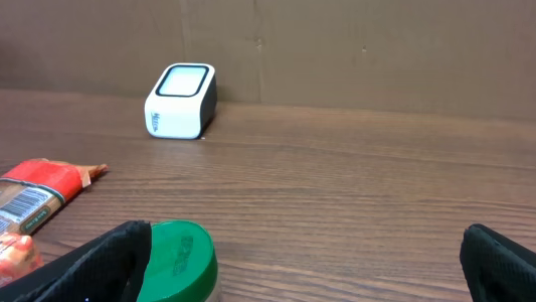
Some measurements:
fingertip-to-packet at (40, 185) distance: 39.8 cm.
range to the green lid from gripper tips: 14.3 cm.
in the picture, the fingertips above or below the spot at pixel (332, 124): Below.
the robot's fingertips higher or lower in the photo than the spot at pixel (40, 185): Lower.
